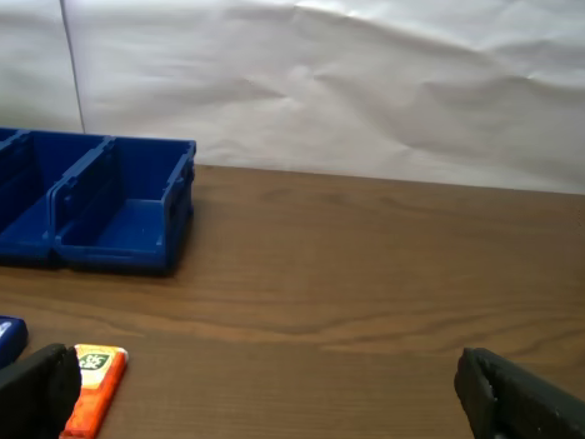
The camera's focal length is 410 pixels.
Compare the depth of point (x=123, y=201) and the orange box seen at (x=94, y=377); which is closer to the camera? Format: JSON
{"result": "orange box seen at (x=94, y=377)"}
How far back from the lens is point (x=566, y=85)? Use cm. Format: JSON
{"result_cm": 54.9}
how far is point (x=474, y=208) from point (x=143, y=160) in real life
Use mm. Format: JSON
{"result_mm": 437}
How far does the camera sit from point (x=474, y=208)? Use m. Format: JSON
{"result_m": 0.570}
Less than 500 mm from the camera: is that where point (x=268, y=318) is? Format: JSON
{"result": true}
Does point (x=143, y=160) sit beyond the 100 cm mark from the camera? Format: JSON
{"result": false}
